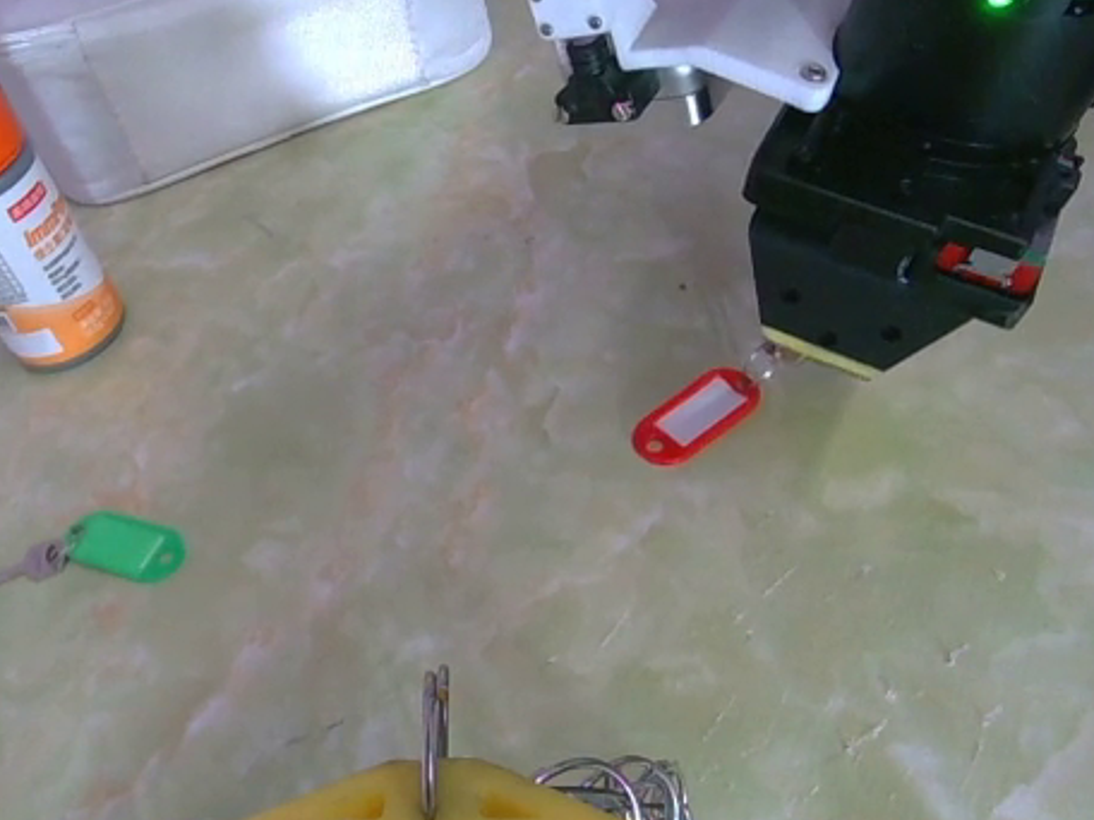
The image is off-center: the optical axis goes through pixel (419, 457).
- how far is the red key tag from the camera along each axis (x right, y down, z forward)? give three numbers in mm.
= (102, -20, 319)
